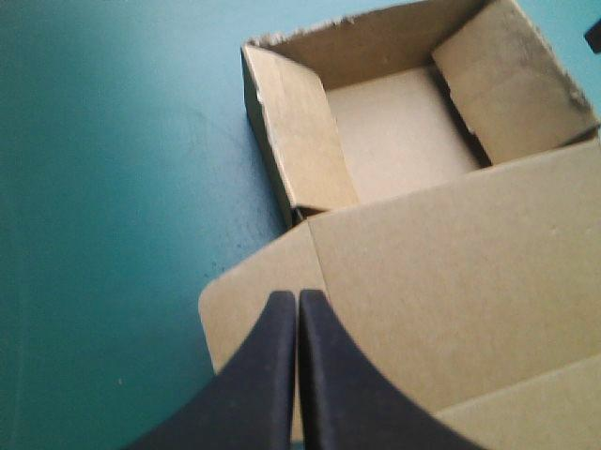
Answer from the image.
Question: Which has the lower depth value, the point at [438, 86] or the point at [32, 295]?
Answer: point at [32, 295]

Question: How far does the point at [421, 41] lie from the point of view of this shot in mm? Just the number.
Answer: 503

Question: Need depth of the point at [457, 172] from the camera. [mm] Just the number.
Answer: 501

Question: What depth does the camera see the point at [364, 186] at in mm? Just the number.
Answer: 488

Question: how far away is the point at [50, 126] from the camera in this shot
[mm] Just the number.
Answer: 512

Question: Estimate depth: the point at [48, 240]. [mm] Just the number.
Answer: 457

